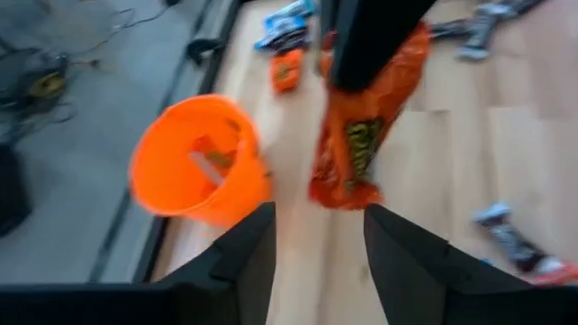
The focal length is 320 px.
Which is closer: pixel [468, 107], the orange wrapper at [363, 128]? The orange wrapper at [363, 128], it seems.
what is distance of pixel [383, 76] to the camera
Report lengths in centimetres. 10 centimetres.
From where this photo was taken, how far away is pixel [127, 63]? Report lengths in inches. The depth is 91 inches.
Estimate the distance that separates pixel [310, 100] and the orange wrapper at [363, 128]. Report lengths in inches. 15 inches
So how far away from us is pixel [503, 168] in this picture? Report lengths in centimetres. Around 34 centimetres.
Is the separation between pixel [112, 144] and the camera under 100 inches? yes
